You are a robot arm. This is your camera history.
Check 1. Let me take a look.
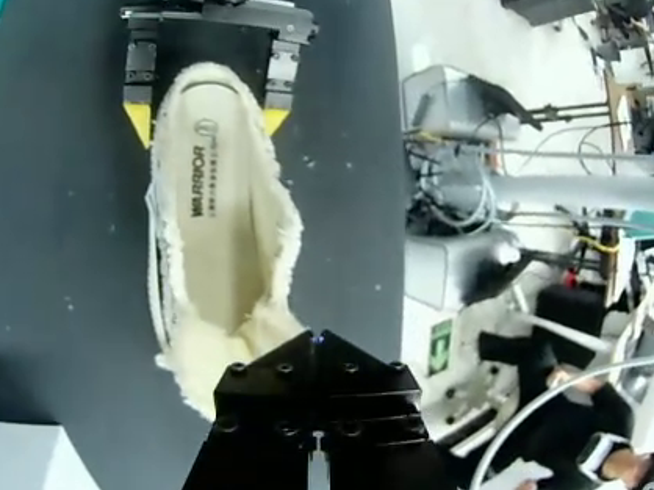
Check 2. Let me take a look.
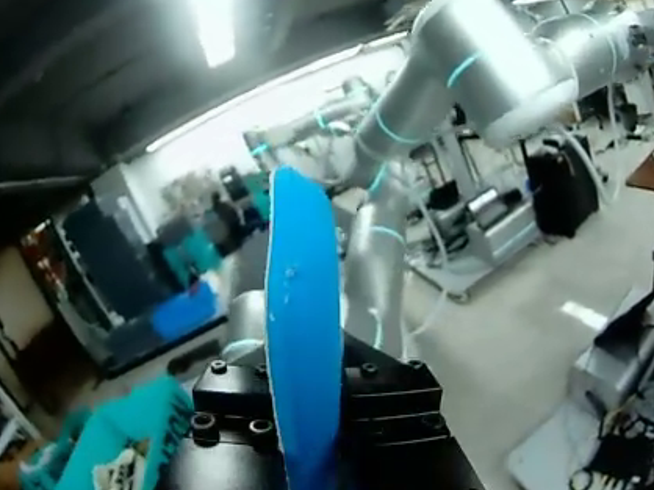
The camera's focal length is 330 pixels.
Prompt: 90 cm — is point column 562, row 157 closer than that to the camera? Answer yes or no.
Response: No.

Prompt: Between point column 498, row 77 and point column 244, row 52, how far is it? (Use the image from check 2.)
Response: The actual distance between point column 244, row 52 and point column 498, row 77 is close to 434.9 cm.

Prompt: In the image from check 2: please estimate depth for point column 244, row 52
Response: The range from the camera to point column 244, row 52 is 370.7 cm.

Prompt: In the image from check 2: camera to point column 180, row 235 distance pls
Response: The depth of point column 180, row 235 is 192.3 cm.

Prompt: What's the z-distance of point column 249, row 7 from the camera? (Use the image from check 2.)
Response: Point column 249, row 7 appears at a camera distance of 274.1 cm.

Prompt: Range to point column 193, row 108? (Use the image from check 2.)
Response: The estimated depth of point column 193, row 108 from the camera is 382.5 cm.

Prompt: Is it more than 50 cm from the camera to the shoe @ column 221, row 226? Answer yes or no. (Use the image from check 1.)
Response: No.

